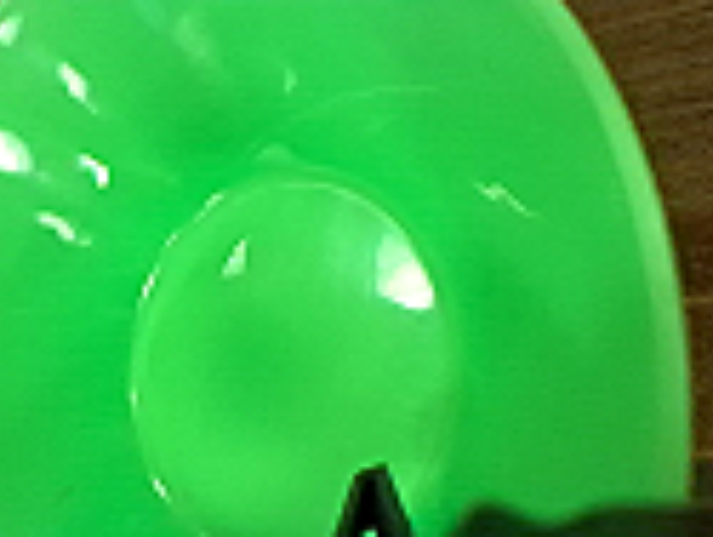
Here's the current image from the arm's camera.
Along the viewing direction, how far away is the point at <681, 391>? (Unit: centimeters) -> 6.6
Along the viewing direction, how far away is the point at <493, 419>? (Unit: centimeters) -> 11.6
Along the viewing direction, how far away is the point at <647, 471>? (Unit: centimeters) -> 6.7
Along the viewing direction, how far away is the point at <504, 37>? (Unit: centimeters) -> 8.5
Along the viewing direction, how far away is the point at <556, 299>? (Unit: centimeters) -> 9.4
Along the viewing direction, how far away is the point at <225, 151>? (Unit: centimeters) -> 18.2
